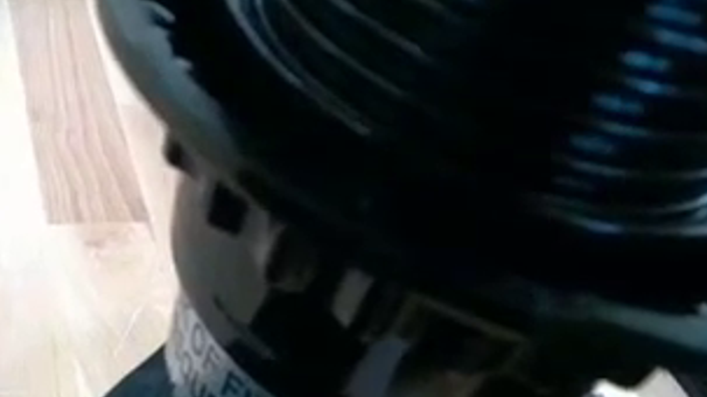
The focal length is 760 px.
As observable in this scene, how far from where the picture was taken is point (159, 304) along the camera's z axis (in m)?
0.281

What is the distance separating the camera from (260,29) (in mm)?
59

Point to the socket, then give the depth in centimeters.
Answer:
(486,244), 5.3 centimeters

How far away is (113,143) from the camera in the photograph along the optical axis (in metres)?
0.335

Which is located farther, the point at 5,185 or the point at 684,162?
the point at 5,185

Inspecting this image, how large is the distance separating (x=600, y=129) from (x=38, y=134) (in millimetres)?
309

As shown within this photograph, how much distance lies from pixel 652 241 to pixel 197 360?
40 mm

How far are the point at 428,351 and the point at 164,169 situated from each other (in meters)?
0.298

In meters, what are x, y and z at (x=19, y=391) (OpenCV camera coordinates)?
(-0.108, 0.062, 0.229)

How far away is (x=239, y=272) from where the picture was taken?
0.209ft

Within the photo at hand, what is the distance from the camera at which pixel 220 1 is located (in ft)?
0.203

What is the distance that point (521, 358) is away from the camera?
0.053m

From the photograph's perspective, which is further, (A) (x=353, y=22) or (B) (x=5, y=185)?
(B) (x=5, y=185)

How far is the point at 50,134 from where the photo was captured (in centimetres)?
32.2

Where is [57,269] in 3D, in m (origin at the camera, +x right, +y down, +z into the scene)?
(-0.113, 0.027, 0.273)

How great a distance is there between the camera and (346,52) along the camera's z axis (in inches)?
2.16

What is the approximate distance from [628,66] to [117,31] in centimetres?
3.5
